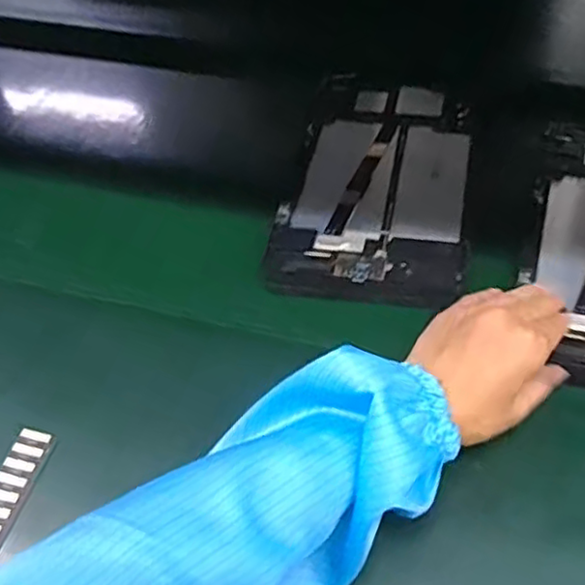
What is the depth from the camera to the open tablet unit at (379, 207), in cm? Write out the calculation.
Edges: (351, 78), (351, 300)
True size across the line of sight ≈ 18.4 cm
Size in pixels = 300 - 78 = 222 px
Focal length ≈ 660 px
Distance from the camera = focal length · true size / size in pixels = 660 · 18.4 / 222 = 54.7 cm
